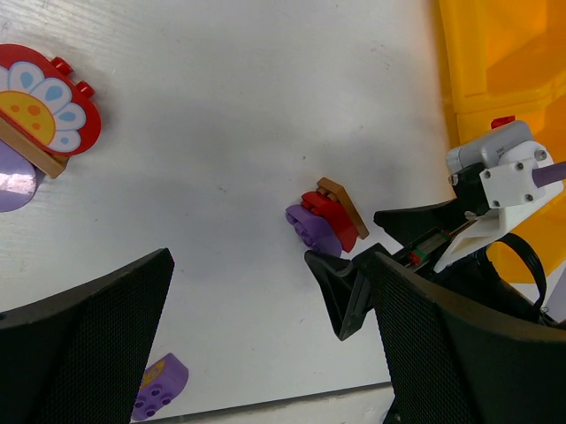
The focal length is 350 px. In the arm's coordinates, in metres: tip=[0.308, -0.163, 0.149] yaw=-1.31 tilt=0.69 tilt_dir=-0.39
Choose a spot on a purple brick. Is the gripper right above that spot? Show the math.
Purple brick: pixel (164, 382)
Where the gripper would land: (193, 180)
Offset right in the picture ≈ -0.044 m
Offset up in the picture ≈ -0.176 m
Picture right, in the arm's axes = (cos(yaw), sin(yaw)) = (cos(-1.31), sin(-1.31)) = (0.258, -0.966)
Picture up, in the arm's axes = (-sin(yaw), cos(yaw)) = (0.966, 0.258)
Move = offset right × picture right + offset up × picture up = -0.044 × (0.258, -0.966) + (-0.176) × (0.966, 0.258) = (-0.181, -0.003) m
Target = tip + move = (0.308, -0.163) + (-0.181, -0.003) = (0.127, -0.166) m
Length of the move = √((-0.181)² + (-0.003)²) = 0.181 m
Lined up (within 0.02 m)? 0.181 ≥ 0.02, so no
